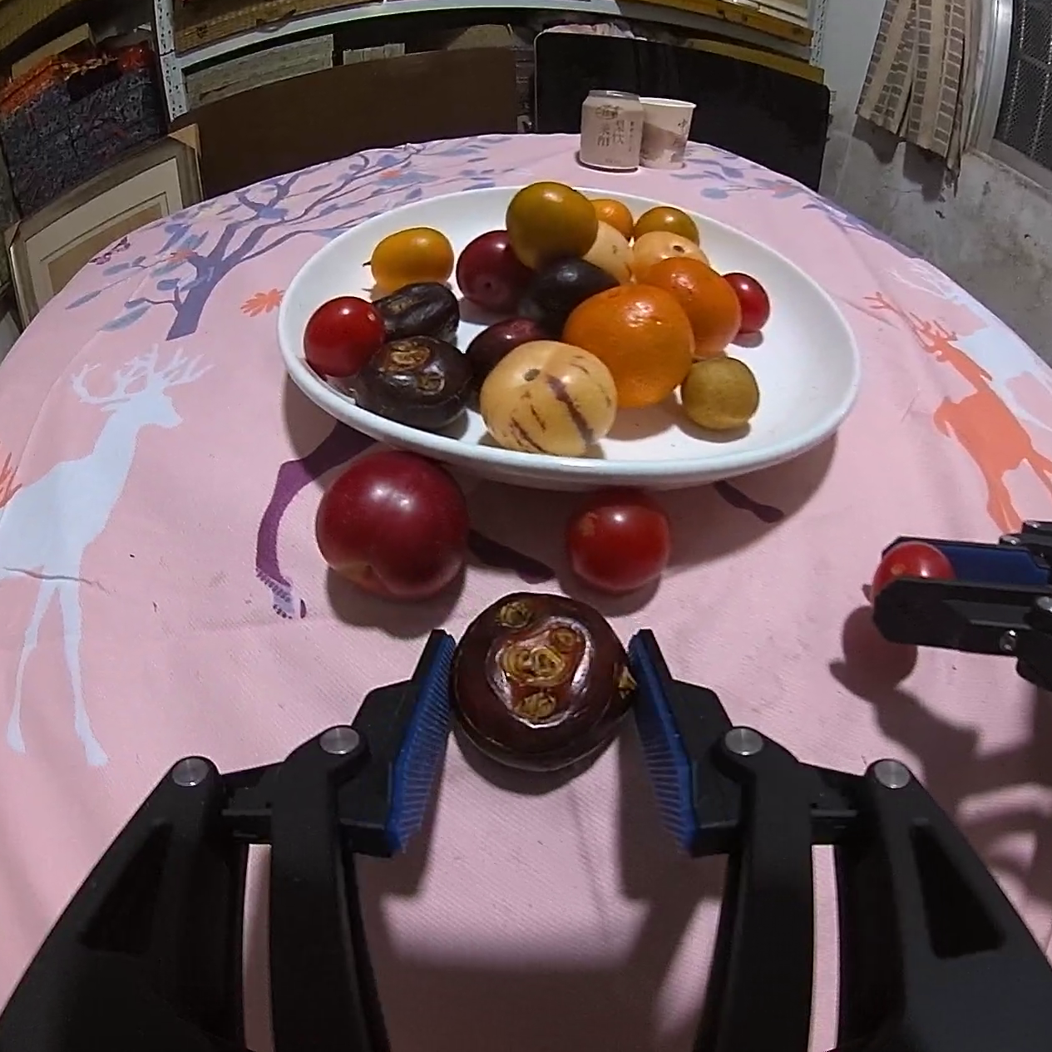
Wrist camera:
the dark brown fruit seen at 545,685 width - 3.9 cm.
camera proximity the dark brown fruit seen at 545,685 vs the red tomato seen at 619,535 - The dark brown fruit.
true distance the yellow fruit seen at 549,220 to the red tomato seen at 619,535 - 12.5 cm.
